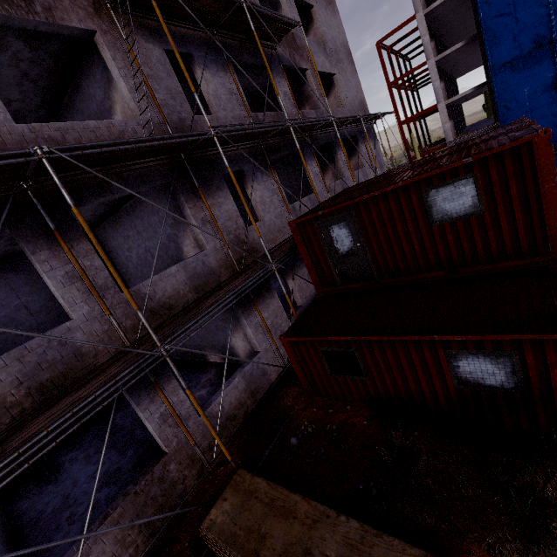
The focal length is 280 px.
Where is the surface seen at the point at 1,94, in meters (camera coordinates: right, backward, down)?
(-8.49, -8.55, -5.63)

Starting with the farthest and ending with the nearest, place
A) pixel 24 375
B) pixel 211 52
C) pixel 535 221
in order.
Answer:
pixel 211 52 → pixel 535 221 → pixel 24 375

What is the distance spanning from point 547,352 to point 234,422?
773 cm

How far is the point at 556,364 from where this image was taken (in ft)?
14.4

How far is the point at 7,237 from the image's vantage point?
8.28 meters

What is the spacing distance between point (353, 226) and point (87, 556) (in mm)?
9421

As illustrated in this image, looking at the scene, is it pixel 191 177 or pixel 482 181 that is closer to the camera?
pixel 482 181

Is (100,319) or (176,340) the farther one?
(100,319)

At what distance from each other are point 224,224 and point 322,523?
26.3 feet

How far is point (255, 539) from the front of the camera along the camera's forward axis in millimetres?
4662

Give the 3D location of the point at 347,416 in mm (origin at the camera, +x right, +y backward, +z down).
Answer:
(1754, -7081, 3480)

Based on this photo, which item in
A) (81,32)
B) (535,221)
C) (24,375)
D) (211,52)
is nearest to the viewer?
(24,375)

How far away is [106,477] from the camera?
28.6 ft

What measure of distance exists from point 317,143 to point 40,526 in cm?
1845

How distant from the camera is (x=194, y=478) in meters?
7.42

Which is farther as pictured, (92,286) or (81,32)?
(81,32)

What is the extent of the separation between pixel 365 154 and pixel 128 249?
17117mm

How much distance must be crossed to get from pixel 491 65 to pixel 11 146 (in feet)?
109

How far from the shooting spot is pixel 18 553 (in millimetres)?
3686

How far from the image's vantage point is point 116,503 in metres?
6.20

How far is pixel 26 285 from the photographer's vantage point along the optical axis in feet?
37.8

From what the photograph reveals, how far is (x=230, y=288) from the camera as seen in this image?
25.5ft

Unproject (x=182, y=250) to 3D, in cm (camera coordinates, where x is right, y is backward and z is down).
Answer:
(-355, -1034, -102)
